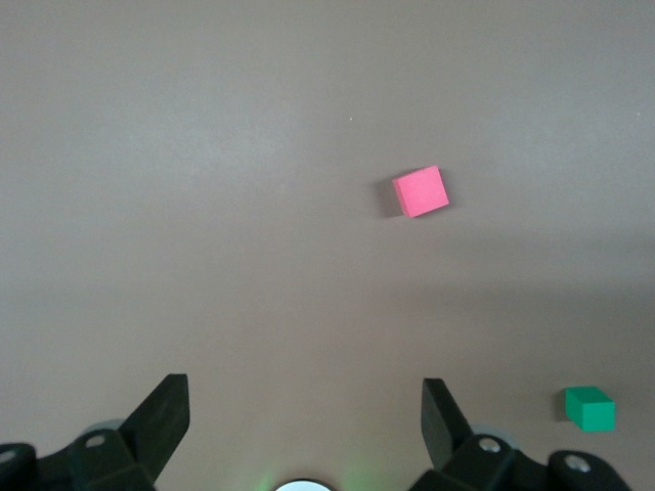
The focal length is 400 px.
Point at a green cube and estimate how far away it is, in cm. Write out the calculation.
Position in the image: (591, 407)
Endpoints: (590, 386), (590, 432)
Size in pixels = 432 - 386 = 46 px
Actual size ~ 7.3 cm
Depth = focal length * actual size / size in pixels = 400 * 7.3 / 46 = 63.5 cm
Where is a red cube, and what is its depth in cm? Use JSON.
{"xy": [421, 192], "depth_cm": 56.9}
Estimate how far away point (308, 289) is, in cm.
65.9
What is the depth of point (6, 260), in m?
0.672
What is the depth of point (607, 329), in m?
0.650
